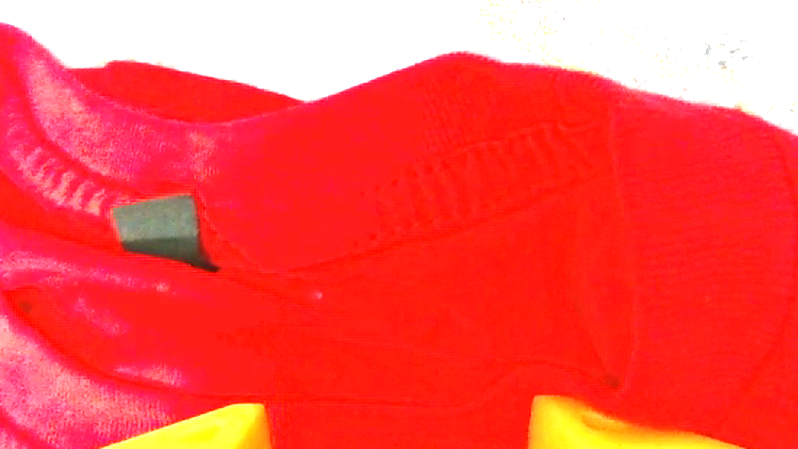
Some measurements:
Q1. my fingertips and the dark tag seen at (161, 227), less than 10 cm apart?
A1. Yes

